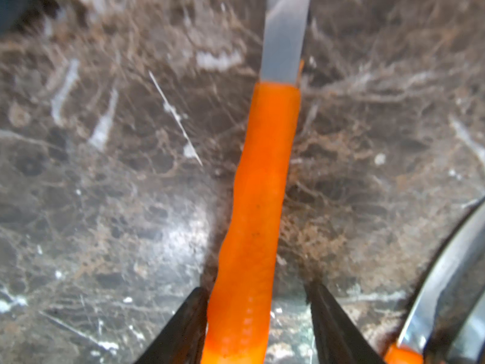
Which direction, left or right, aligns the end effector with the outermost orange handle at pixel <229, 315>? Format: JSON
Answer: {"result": "left"}
